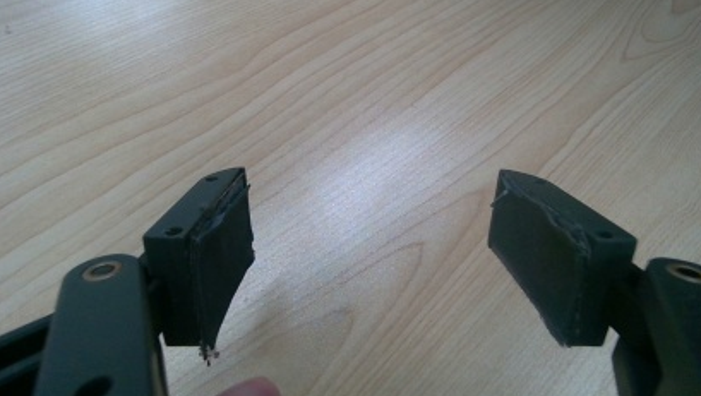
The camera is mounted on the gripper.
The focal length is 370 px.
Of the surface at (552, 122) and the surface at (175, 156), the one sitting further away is the surface at (552, 122).
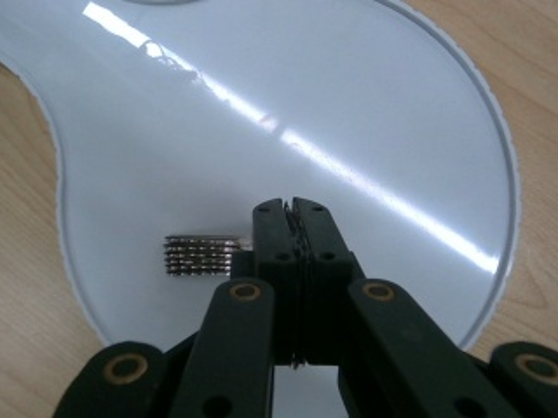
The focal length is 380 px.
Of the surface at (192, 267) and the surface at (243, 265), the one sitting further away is the surface at (192, 267).
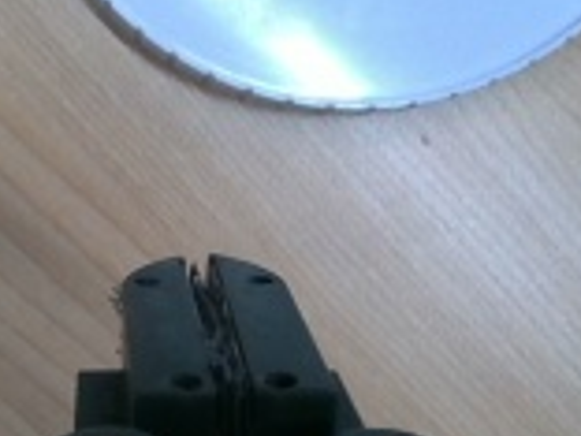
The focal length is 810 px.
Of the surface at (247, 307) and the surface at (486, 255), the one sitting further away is the surface at (486, 255).
